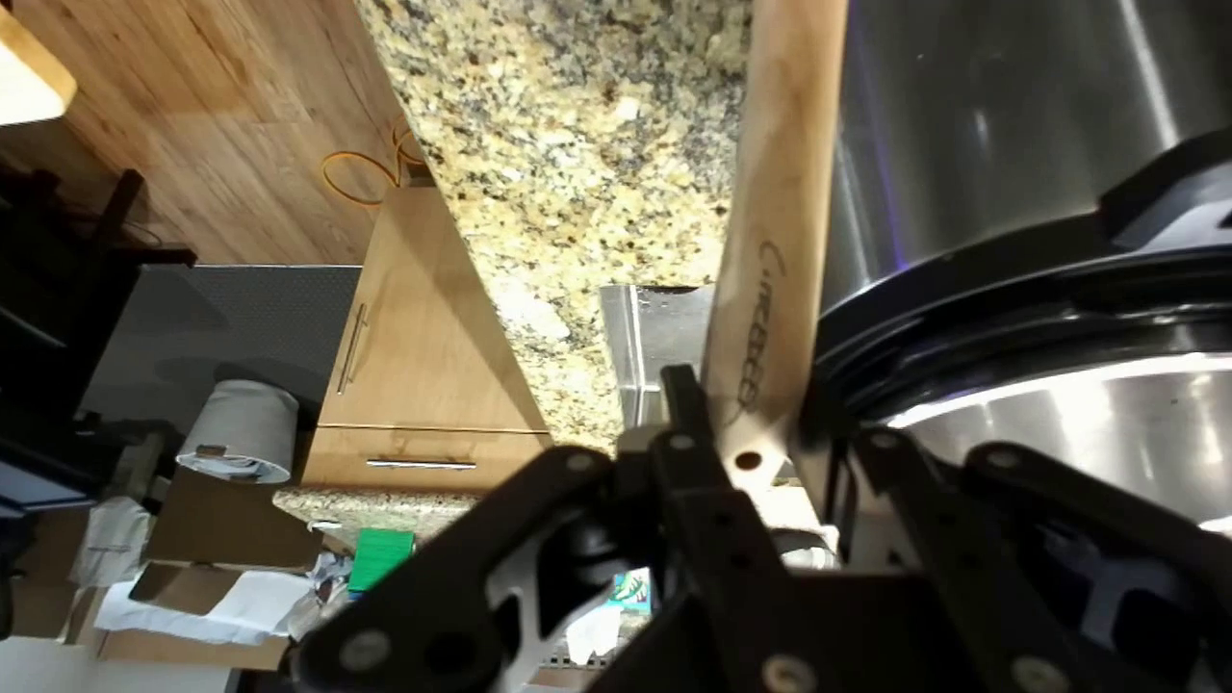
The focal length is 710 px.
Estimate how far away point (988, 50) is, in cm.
22.6
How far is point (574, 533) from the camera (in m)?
0.113
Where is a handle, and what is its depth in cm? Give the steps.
Pixel: (767, 290)
Endpoints: (728, 235), (825, 249)
Size in pixels = sqrt((825 - 728)^2 + (249 - 235)^2) = 98 px
Actual size: about 2.1 cm
Depth = focal length * actual size / size in pixels = 710 * 2.1 / 98 = 15.2 cm
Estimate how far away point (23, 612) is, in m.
3.420
